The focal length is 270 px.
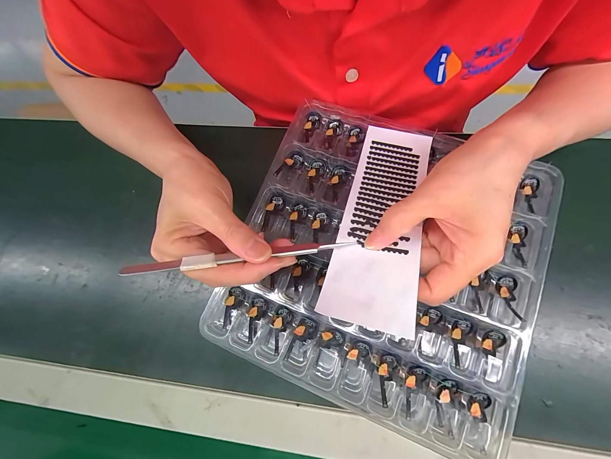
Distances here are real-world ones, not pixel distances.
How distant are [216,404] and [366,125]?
0.318 m

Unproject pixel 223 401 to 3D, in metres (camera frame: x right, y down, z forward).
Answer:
(-0.081, 0.170, 0.263)

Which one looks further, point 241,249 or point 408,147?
point 408,147

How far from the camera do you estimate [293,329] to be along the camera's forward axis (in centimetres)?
23.8

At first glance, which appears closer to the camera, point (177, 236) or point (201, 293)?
point (177, 236)

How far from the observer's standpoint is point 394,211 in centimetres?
18.2

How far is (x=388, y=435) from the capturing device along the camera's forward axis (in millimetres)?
241

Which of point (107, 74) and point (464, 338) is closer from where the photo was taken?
point (464, 338)

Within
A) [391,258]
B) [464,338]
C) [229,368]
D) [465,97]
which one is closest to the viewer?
[391,258]

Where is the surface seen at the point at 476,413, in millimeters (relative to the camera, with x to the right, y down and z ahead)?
(132, 142, 206)

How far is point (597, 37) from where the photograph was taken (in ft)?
0.656

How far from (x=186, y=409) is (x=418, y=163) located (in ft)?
1.074

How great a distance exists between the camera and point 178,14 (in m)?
0.228

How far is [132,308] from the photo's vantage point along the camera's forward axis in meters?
0.296

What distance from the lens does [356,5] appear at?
0.605ft

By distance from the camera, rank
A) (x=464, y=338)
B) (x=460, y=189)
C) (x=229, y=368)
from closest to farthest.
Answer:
(x=460, y=189) < (x=464, y=338) < (x=229, y=368)

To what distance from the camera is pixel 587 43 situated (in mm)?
208

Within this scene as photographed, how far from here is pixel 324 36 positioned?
0.213 metres

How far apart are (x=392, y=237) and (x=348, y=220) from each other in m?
0.041

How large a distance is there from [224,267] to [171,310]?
16.6cm

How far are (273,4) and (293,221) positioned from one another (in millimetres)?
177

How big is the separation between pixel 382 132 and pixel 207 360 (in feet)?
0.949

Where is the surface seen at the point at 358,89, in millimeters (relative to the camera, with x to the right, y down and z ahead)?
(52, -136, 260)
